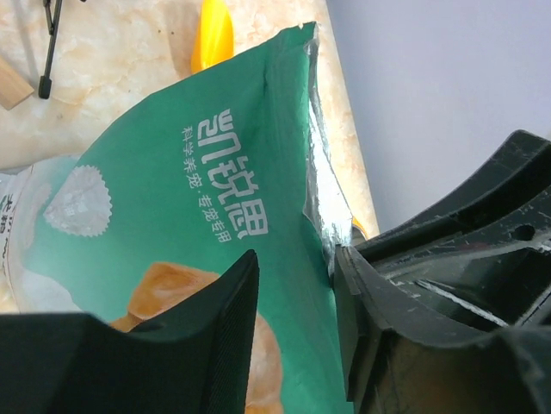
more distant of the pouch at pixel 188,198 / the spot at 128,98 = the spot at 128,98
depth offset the spot at 4,83 relative to the spot at 173,110 = 7.1 inches
foreground pick, the spot at 464,22 vs the spot at 152,159 = the spot at 152,159
closer to camera (the spot at 325,337 vs the spot at 65,195) = the spot at 325,337
Euclidean distance the spot at 325,337 to the spot at 4,83 = 15.0 inches
